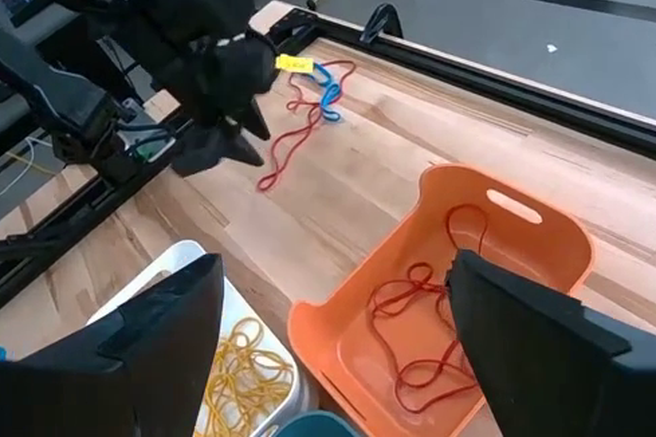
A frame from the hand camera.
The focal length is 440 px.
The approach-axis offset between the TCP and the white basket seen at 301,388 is 15 centimetres.
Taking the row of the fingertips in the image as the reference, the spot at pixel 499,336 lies below it.
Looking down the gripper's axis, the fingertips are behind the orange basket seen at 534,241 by 22 centimetres.
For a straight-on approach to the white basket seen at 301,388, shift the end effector 1 centimetre left and 19 centimetres down.
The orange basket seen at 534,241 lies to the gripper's right.
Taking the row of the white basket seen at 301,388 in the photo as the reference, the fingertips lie above it.
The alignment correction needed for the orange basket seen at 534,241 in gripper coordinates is 18 centimetres right and 10 centimetres down.
